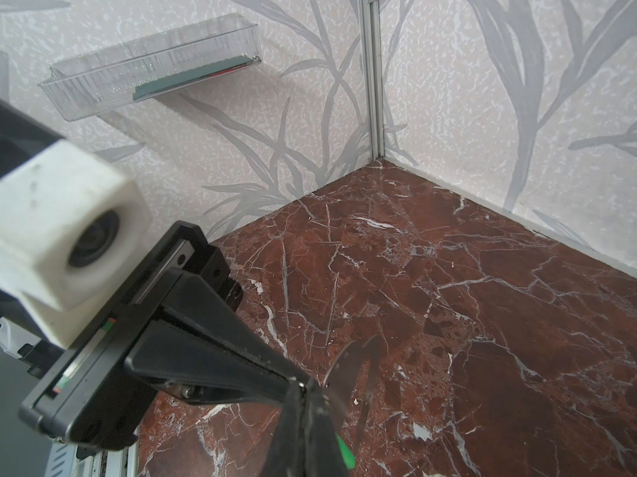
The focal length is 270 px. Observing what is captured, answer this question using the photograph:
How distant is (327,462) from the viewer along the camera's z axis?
61 mm

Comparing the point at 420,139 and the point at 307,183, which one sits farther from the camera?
the point at 307,183

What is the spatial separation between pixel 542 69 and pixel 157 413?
2.484 ft

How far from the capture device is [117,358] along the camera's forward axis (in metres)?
0.103

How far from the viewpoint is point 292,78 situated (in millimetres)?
651

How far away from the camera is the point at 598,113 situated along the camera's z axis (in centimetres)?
40.3

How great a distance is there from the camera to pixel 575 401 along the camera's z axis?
316 mm

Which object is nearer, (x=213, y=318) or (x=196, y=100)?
(x=213, y=318)

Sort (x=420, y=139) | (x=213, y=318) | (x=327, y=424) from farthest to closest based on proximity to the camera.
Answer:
1. (x=420, y=139)
2. (x=213, y=318)
3. (x=327, y=424)

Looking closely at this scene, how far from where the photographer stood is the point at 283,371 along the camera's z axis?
0.117 metres

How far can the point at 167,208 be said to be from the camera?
25.67 inches

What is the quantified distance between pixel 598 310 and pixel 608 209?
0.155 meters

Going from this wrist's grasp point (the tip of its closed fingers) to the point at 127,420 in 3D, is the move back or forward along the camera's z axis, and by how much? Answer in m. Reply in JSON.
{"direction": "forward", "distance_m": 0.025}

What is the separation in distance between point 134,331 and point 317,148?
0.717 meters

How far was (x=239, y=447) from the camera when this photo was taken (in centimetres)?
33.6

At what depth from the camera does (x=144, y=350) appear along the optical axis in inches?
4.15

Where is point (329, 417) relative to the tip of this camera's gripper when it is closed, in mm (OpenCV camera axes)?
(10, -5, -20)

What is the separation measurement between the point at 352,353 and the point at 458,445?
0.493 feet

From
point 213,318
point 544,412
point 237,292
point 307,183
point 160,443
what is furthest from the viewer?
point 307,183

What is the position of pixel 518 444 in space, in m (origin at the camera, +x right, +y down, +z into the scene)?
(0.209, 0.203, 0.296)

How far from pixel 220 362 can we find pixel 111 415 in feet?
0.158

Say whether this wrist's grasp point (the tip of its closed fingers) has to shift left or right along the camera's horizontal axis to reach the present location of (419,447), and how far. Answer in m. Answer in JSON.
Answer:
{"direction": "right", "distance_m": 0.120}

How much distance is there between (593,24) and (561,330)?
371mm

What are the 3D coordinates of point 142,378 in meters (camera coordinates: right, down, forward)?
(-0.075, 0.056, 0.109)

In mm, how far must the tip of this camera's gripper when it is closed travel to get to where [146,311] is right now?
76

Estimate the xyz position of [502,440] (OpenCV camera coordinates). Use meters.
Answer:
(0.196, 0.203, 0.301)

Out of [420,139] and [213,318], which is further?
[420,139]
